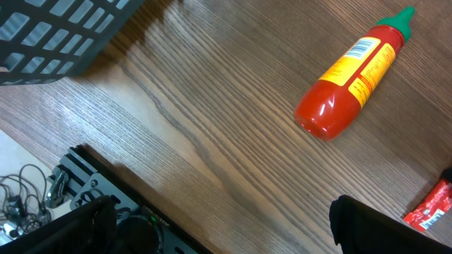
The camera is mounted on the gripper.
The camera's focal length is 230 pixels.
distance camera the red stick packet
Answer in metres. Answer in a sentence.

From the viewpoint of this photo, the red stick packet is 0.302 m away.

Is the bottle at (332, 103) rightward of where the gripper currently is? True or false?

true

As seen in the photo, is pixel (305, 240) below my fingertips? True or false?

True.

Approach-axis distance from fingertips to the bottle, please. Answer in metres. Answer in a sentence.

For the fingertips to be even with the bottle, the arm must advance 0.167 m.

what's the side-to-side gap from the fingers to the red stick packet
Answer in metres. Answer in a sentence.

The left/right displacement of the red stick packet relative to the tool tip is 0.278 m right.

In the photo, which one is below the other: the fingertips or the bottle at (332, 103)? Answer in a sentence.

In the photo, the fingertips are below the bottle at (332, 103).

